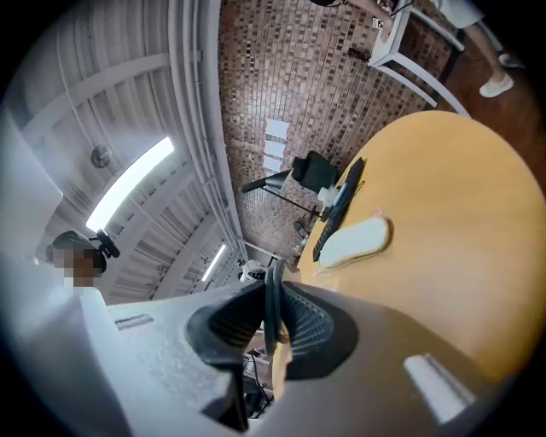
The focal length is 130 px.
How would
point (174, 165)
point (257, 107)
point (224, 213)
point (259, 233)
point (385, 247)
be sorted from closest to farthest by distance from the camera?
point (385, 247), point (257, 107), point (174, 165), point (224, 213), point (259, 233)

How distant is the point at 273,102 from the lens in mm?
1218

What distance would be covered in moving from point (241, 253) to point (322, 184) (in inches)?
187.05

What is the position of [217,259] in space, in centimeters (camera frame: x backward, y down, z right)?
(-348.8, 117.5, -166.5)

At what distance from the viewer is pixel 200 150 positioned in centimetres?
176.6

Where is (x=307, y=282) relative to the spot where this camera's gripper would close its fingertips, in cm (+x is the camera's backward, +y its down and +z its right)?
(-42.6, 23.4, 15.5)

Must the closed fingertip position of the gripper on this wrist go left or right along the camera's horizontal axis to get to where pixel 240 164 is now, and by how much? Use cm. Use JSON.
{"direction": "left", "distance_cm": 61.5}

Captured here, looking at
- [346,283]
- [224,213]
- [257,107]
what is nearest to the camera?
[346,283]

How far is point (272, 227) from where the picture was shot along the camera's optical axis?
356.2cm

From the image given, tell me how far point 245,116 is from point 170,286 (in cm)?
363.9

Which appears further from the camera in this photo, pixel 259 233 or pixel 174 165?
pixel 259 233

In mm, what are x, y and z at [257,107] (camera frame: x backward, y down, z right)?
(-1314, -1400, -215)

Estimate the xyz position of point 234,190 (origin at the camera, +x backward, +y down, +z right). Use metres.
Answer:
(-2.926, -0.659, -0.945)

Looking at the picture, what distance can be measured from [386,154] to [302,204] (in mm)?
2133

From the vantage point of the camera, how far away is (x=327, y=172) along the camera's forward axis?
1291mm

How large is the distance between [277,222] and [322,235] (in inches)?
106.69

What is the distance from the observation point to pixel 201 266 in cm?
394.1

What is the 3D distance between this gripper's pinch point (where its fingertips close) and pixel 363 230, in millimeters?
251

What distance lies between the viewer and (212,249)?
4.24 meters

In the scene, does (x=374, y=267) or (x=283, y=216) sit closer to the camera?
(x=374, y=267)

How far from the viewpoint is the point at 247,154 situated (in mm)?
1971

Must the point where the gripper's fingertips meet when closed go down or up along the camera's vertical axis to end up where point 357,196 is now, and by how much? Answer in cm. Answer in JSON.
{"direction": "up", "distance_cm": 12.9}

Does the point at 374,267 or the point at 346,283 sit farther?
the point at 346,283

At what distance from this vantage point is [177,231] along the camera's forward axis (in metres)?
2.47

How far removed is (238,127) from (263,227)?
2.69 meters

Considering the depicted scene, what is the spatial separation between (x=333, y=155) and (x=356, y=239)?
1.58 meters

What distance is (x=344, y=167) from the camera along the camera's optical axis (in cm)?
152.1
